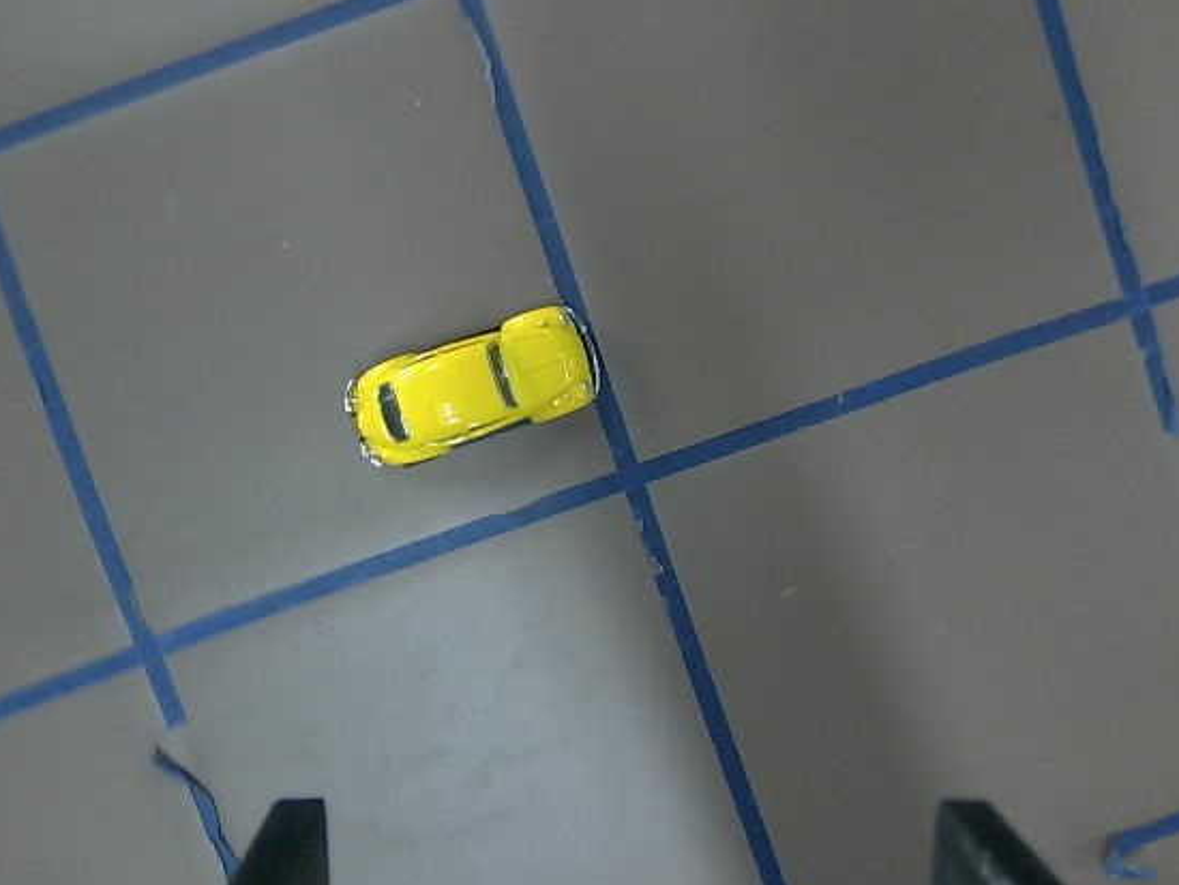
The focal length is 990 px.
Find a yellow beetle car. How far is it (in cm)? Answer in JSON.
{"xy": [528, 371], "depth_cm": 38.7}
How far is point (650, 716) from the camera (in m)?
0.415
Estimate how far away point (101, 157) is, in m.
0.405
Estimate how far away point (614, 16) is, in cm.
39.1
